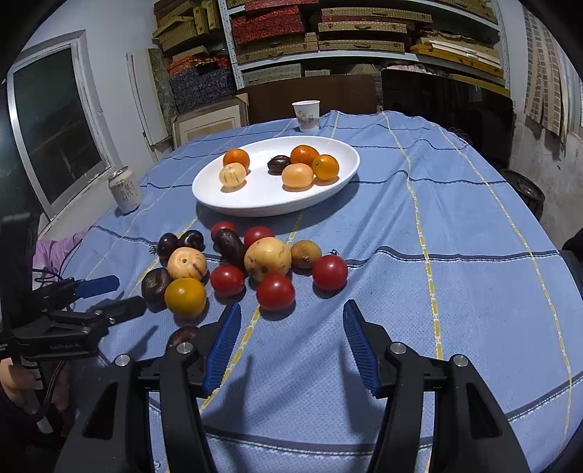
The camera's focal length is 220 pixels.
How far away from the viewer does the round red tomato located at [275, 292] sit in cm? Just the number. 16.5
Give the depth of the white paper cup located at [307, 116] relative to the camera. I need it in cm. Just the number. 51.1
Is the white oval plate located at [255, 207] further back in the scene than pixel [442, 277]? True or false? true
